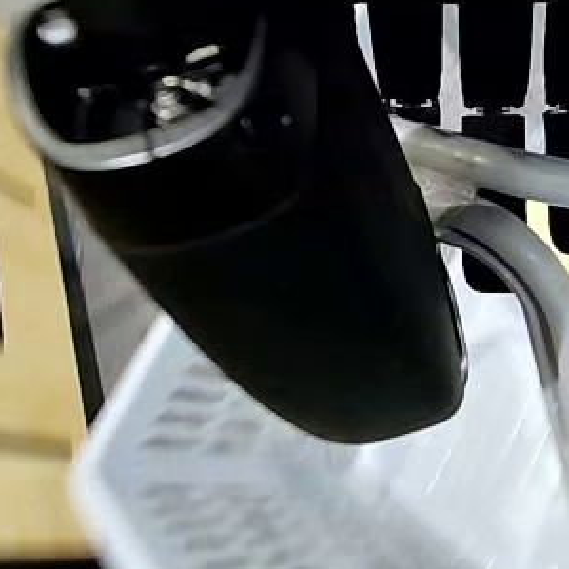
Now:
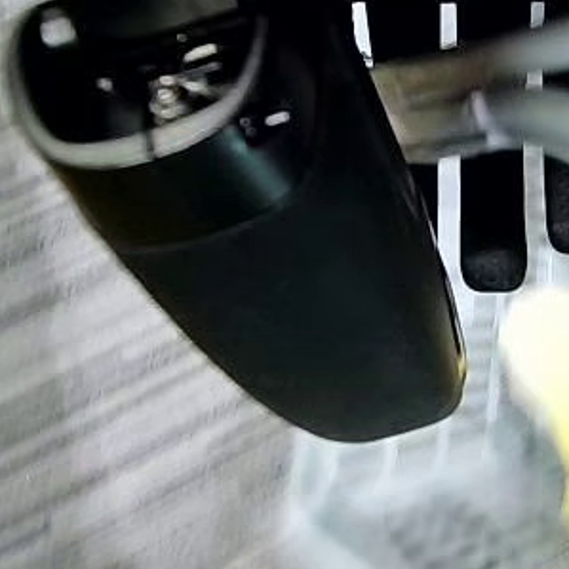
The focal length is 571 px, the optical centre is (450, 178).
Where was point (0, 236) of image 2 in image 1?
hidden
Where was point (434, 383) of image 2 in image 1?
on the gripper
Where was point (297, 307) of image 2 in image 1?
on the gripper
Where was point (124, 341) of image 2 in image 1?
hidden
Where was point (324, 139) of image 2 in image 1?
on the gripper
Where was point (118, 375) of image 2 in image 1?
hidden
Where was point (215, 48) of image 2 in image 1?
on the gripper
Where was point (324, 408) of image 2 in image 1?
on the gripper
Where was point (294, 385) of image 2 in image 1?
on the gripper
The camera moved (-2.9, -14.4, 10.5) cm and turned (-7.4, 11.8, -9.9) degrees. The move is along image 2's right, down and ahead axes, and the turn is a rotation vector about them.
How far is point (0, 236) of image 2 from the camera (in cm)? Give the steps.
In image 1: hidden, so can't triangulate
Estimated depth ≈ 73.0 cm
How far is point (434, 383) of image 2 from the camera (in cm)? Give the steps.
In image 1: it moves with the camera, so can't triangulate
Estimated depth ≈ 8.7 cm
